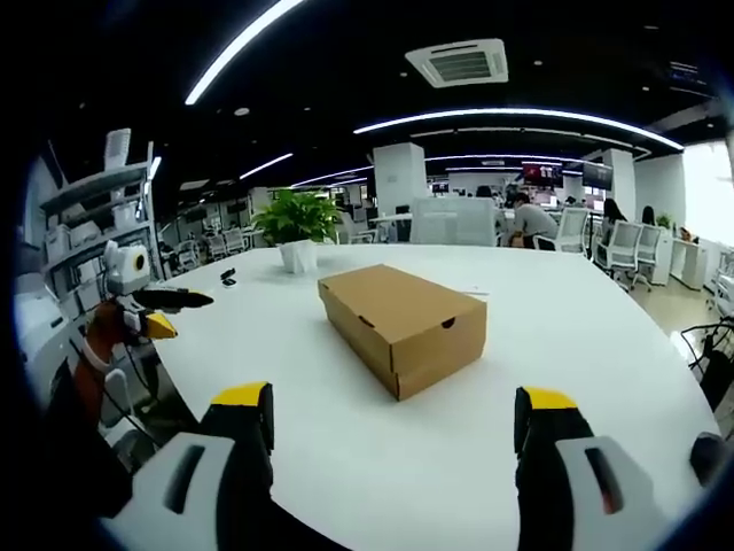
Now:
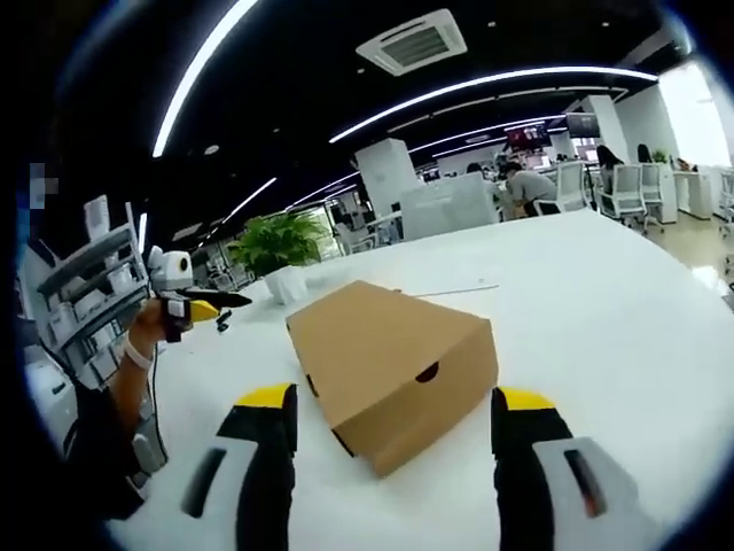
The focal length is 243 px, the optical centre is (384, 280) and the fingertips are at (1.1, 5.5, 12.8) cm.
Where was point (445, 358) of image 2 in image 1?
[458, 318]
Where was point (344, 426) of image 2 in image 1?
[397, 344]
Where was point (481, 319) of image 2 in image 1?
[481, 301]
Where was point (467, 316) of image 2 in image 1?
[471, 298]
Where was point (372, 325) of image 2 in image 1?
[402, 293]
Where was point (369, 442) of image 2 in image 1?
[407, 361]
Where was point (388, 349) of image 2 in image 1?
[418, 308]
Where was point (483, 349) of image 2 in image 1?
[480, 322]
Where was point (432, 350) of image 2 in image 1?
[449, 312]
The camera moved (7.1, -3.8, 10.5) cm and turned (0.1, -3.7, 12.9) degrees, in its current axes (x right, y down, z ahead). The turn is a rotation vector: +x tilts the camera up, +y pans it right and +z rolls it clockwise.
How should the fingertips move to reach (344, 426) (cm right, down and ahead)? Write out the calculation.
Same point in image 1: (397, 344)
Lens distortion: too large to triangulate
Depth ≈ 14.0 cm
Right of the camera ≈ -2.7 cm
Down from the camera ≈ 9.8 cm
Offset = (right, down, depth) - fingertips = (-2.7, 9.8, 14.0) - (1.1, 5.5, 12.8) = (-3.8, 4.3, 1.2) cm
Would closing now pinch that exact spot? no
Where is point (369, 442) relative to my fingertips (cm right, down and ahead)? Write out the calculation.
Same point in image 1: (407, 361)
Lens distortion: too large to triangulate
Depth ≈ 15.0 cm
Right of the camera ≈ -1.1 cm
Down from the camera ≈ 12.0 cm
Offset = (right, down, depth) - fingertips = (-1.1, 12.0, 15.0) - (1.1, 5.5, 12.8) = (-2.2, 6.5, 2.2) cm
Would closing now pinch that exact spot? no
